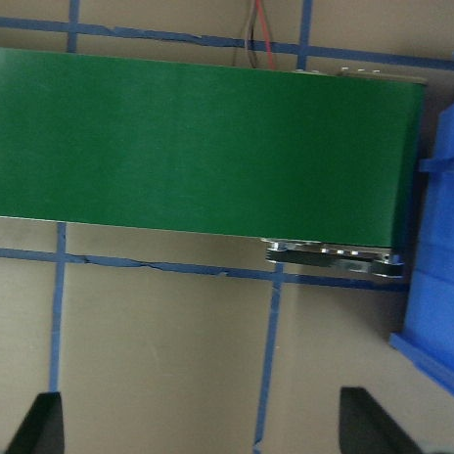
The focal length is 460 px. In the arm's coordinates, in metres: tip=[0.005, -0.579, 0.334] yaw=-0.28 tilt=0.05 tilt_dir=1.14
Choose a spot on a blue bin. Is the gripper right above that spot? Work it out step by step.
Blue bin: pixel (437, 338)
Going straight down, the gripper lands at: (174, 268)
Offset right in the image ≈ 0.251 m
Offset up in the image ≈ -0.064 m
Image right, in the arm's axes = (cos(yaw), sin(yaw)) = (cos(-0.28), sin(-0.28)) = (0.961, -0.276)
Image up, in the arm's axes = (-sin(yaw), cos(yaw)) = (0.276, 0.961)
Move = offset right × image right + offset up × image up = 0.251 × (0.961, -0.276) + (-0.064) × (0.276, 0.961) = (0.224, -0.131) m
Goal = tip + move = (0.005, -0.579) + (0.224, -0.131) = (0.229, -0.710) m
Distance to move = √(0.224² + (-0.131)²) = 0.259 m
Lined up (within 0.02 m)? 0.259 ≥ 0.02, so no
